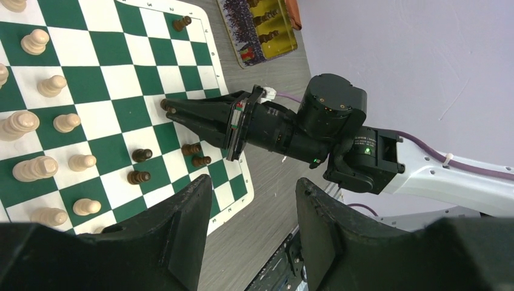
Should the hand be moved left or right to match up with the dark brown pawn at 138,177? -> left
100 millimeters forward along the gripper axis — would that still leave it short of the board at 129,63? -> yes
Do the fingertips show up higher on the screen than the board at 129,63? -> no
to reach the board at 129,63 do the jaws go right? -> no
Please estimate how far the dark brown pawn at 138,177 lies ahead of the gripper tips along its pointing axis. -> 0.074 meters
